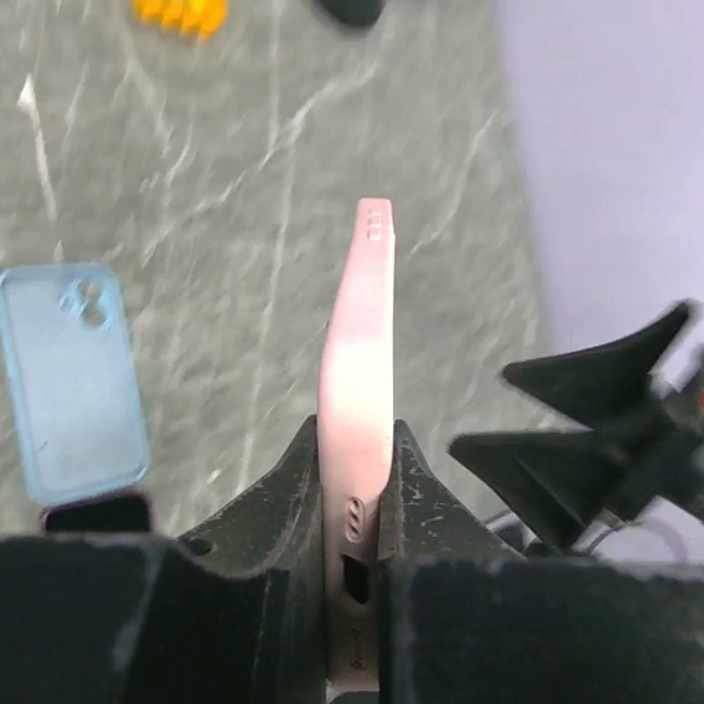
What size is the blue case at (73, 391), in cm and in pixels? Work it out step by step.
True size ≈ 15.7 cm
Edge pixels: (51, 265), (93, 496)
Apparent size = √((93 − 51)² + (496 − 265)²) = 235 px
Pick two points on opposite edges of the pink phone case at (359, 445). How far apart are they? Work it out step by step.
True size ≈ 1.2 cm
Edge pixels: (319, 445), (392, 445)
Apparent size = 392 − 319 = 73 px
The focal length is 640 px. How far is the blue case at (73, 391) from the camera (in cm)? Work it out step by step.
Depth = focal length × true size / apparent size = 640 × 15.7 / 235 = 42.8 cm
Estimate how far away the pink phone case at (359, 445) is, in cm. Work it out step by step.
Depth = focal length × true size / apparent size = 640 × 1.2 / 73 = 10.5 cm
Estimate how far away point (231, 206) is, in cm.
52.8
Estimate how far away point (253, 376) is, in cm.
52.3
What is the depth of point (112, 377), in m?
0.439
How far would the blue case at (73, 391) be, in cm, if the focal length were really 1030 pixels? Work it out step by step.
Depth = focal length × true size / apparent size = 1030 × 15.7 / 235 = 68.8 cm
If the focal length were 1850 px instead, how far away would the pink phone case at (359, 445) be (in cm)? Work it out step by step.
Depth = focal length × true size / apparent size = 1850 × 1.2 / 73 = 30.4 cm
